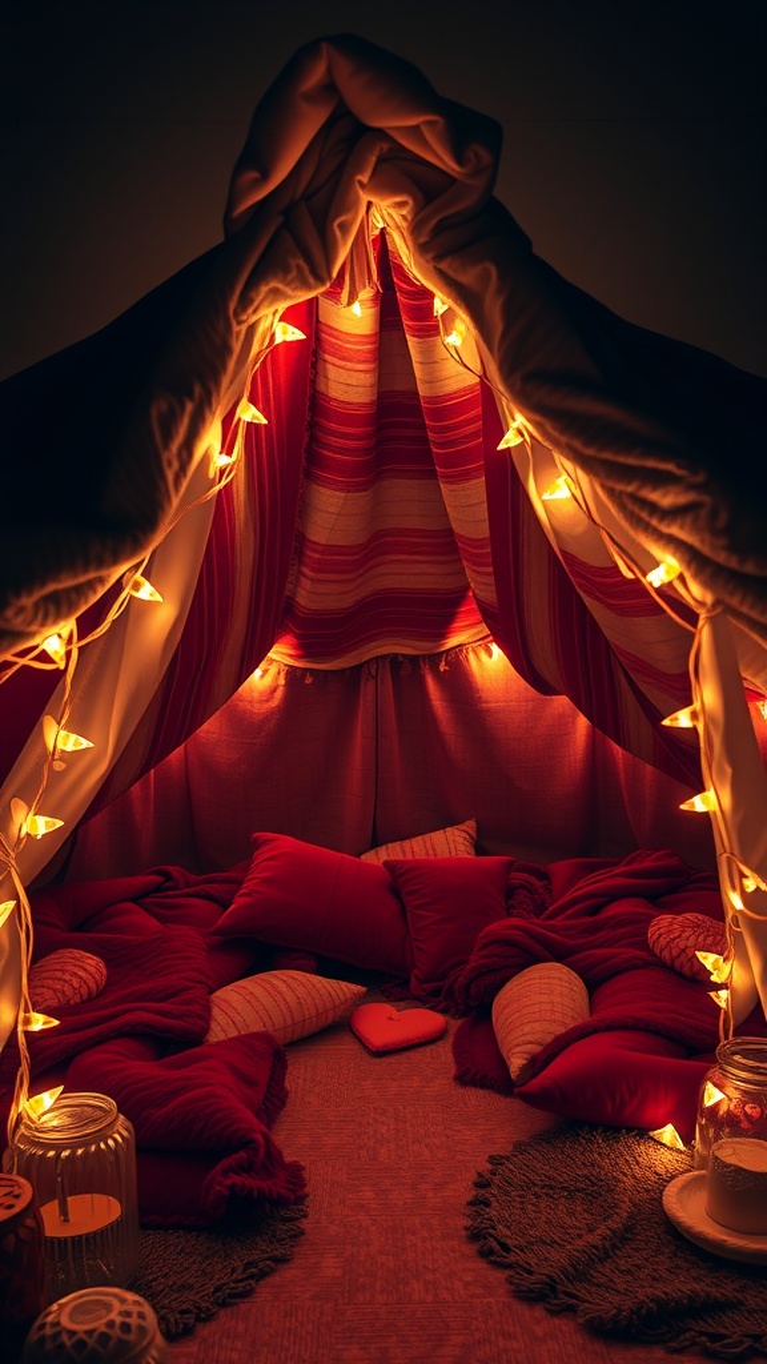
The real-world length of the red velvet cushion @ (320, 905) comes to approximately 0.44 metres.
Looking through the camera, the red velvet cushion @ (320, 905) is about 3.79 metres away.
